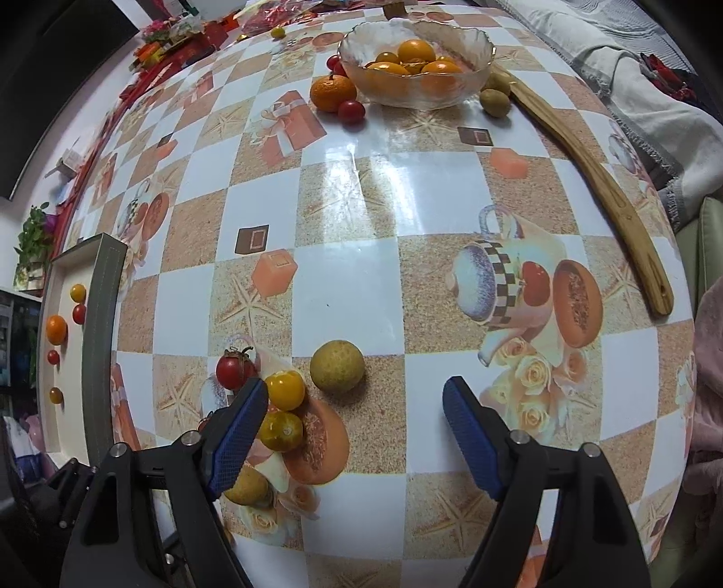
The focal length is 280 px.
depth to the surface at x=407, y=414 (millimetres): 135
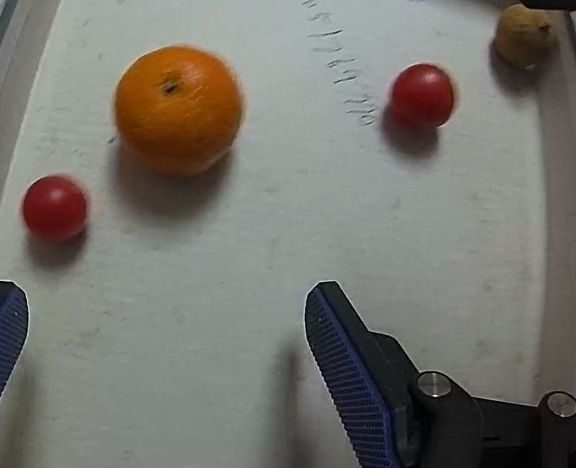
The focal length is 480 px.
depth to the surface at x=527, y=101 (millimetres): 178
